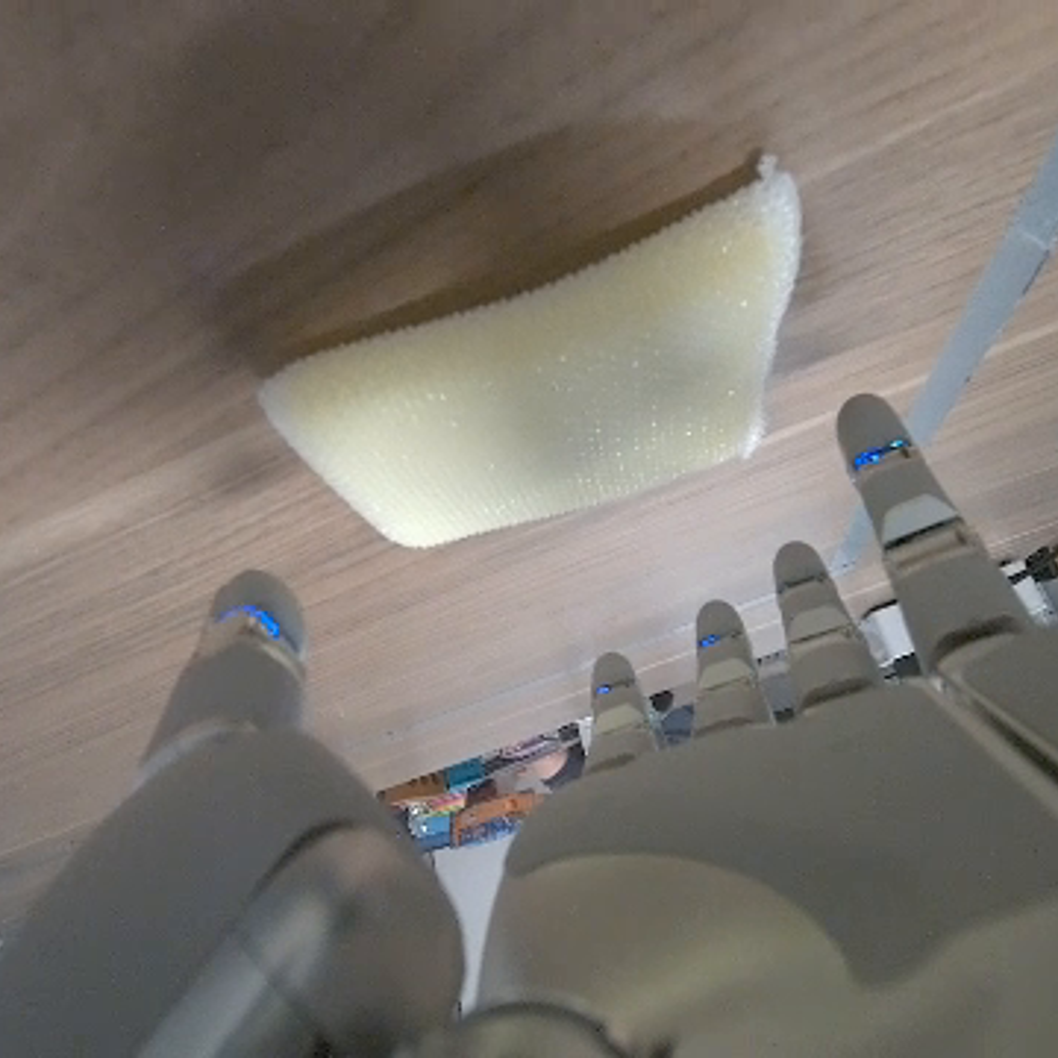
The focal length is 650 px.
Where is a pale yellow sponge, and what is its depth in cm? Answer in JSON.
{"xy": [501, 415], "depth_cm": 14.0}
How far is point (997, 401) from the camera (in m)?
0.25
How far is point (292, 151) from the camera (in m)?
0.10
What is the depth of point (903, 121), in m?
0.12
